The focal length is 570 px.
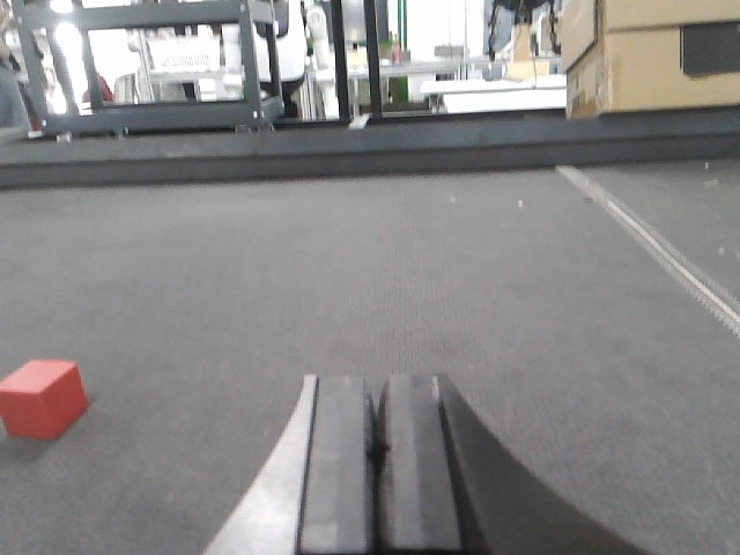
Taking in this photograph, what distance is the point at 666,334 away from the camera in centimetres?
44.0

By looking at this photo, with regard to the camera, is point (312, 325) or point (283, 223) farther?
point (283, 223)

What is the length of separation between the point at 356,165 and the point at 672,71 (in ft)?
1.690

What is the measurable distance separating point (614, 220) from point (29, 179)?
0.985m

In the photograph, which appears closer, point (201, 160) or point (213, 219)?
point (213, 219)

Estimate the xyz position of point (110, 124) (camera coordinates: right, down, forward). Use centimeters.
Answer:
(-76.4, -39.8, 169.9)

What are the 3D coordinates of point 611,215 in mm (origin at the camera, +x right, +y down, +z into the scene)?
(301, -54, 717)

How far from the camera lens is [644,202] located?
756 mm

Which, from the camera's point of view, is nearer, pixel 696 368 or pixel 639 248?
pixel 696 368

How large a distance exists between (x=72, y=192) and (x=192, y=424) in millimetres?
797

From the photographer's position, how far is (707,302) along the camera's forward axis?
48.5 centimetres

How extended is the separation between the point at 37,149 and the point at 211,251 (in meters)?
0.573

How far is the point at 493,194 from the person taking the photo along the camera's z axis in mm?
838

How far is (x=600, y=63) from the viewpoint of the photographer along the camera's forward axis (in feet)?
3.005

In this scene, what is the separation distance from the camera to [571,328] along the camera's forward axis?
17.98 inches

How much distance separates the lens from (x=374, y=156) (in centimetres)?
99.7

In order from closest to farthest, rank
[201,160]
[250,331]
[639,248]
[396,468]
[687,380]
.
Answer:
[396,468] → [687,380] → [250,331] → [639,248] → [201,160]

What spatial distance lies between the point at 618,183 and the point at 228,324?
0.628 meters

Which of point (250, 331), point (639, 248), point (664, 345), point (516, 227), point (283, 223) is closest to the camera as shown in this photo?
point (664, 345)

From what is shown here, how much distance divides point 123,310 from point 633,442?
442mm

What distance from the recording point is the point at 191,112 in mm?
1690

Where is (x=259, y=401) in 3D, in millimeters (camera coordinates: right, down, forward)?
(-74, 96, 385)

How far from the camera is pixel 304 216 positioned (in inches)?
31.43
